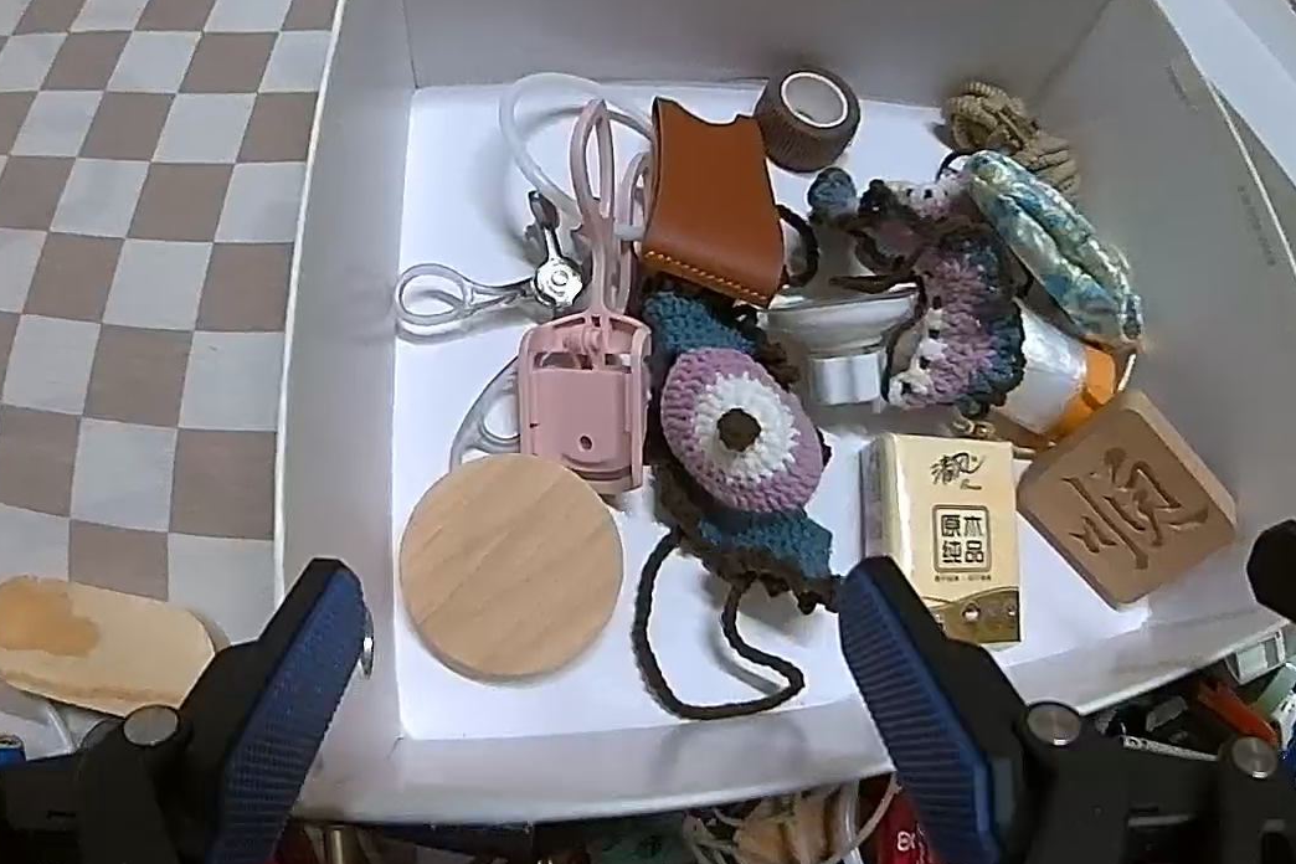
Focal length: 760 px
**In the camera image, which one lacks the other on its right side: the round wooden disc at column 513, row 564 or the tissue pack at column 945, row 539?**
the tissue pack

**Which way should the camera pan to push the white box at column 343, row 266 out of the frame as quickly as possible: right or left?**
right

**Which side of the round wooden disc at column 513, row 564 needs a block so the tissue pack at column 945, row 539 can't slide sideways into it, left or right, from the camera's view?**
right

